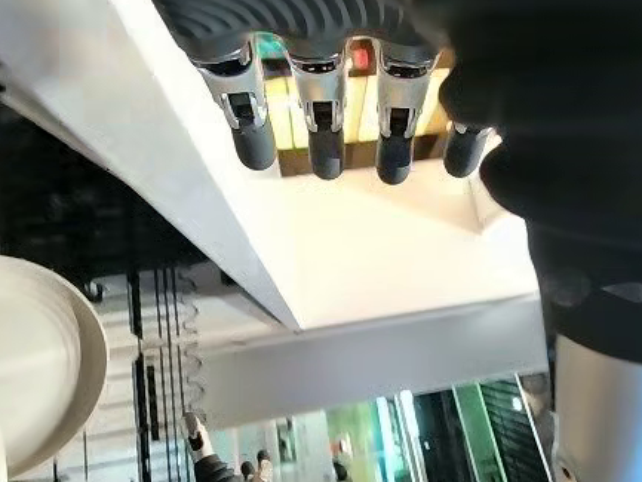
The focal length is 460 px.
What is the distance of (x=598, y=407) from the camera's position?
7.7cm

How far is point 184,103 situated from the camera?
7.66 inches

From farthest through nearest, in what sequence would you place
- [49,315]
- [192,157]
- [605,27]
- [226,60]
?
[49,315]
[192,157]
[226,60]
[605,27]

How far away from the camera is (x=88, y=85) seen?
158mm

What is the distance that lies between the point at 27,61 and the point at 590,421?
0.549 feet

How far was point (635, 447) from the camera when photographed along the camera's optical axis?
7.8cm

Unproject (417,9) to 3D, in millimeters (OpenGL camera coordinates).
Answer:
(13, 30, -62)

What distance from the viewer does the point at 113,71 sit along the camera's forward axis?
0.156m

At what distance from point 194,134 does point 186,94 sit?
0.057 feet

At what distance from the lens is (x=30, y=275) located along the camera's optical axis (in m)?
0.438

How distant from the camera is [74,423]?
0.459 m

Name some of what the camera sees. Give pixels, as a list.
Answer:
- back plate (9, 346)

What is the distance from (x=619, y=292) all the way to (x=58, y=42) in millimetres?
150

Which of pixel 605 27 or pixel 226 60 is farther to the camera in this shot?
pixel 226 60

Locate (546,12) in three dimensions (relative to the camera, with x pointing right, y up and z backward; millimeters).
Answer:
(25, 25, -51)

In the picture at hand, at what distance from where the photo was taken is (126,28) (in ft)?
0.459

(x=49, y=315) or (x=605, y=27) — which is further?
(x=49, y=315)

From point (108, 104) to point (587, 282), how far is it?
0.162 metres
